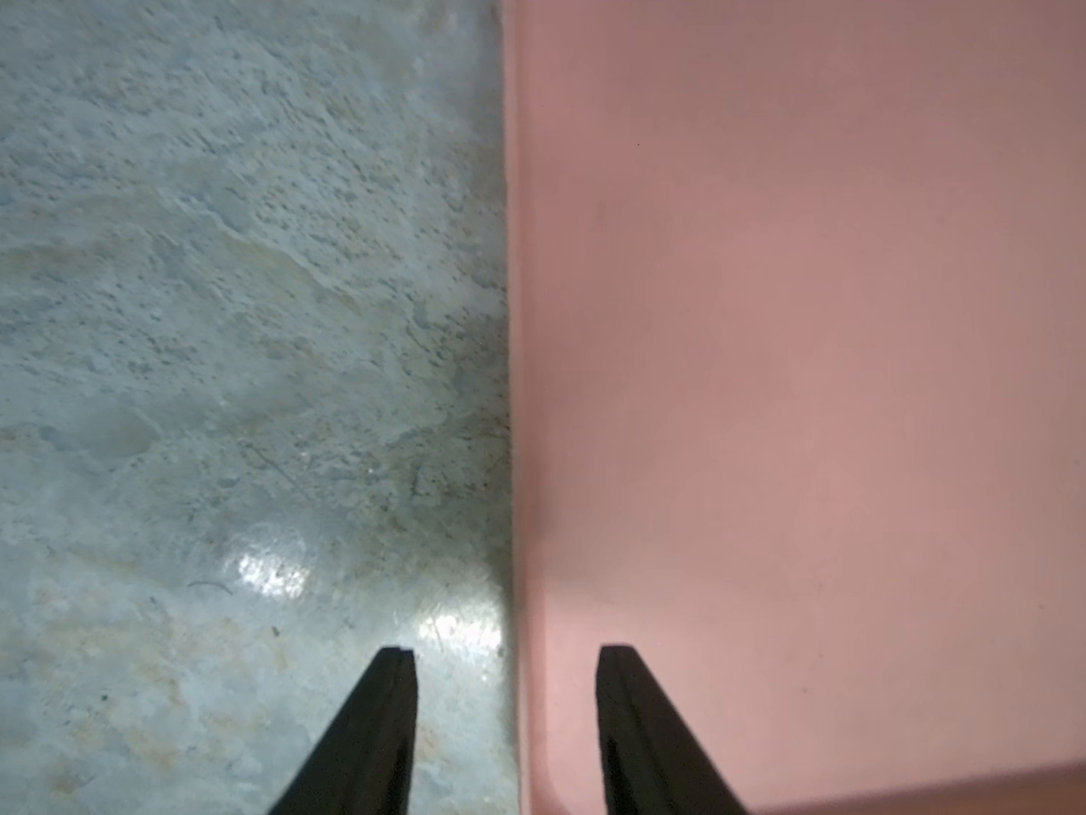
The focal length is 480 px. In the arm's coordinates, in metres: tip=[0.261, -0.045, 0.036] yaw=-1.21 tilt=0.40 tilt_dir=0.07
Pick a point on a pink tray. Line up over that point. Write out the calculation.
Pink tray: pixel (857, 176)
Spot straight below the gripper: (495, 598)
Gap right in the picture: about 0.091 m
Gap up in the picture: about 0.098 m
Picture right, in the arm's axes = (cos(yaw), sin(yaw)) = (cos(-1.21), sin(-1.21)) = (0.353, -0.936)
Picture up, in the arm's axes = (-sin(yaw), cos(yaw)) = (0.936, 0.353)
Move = gap right * picture right + gap up * picture up = 0.091 * (0.353, -0.936) + 0.098 * (0.936, 0.353) = (0.124, -0.051) m
Target = tip + move = (0.261, -0.045) + (0.124, -0.051) = (0.385, -0.096) m
Length of the move = sqrt(0.124^2 + (-0.051)^2) = 0.134 m
Lined up before moving (within 0.02 m)? 0.134 >= 0.02, so no
